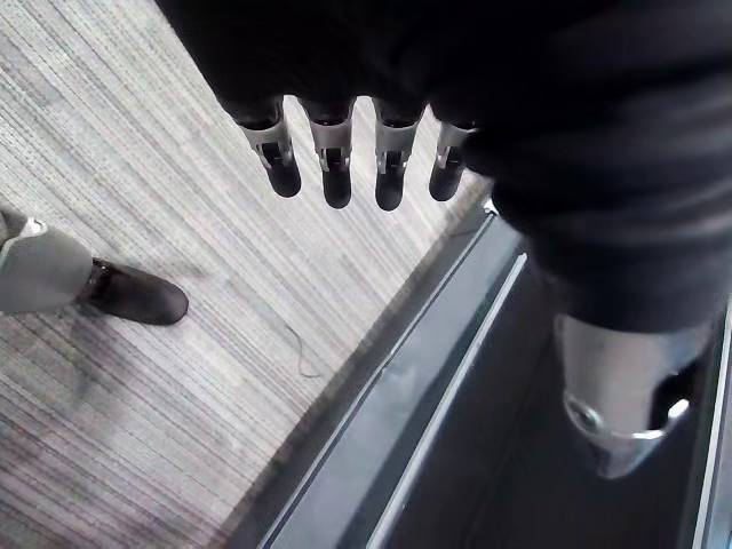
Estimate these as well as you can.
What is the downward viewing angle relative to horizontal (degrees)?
56

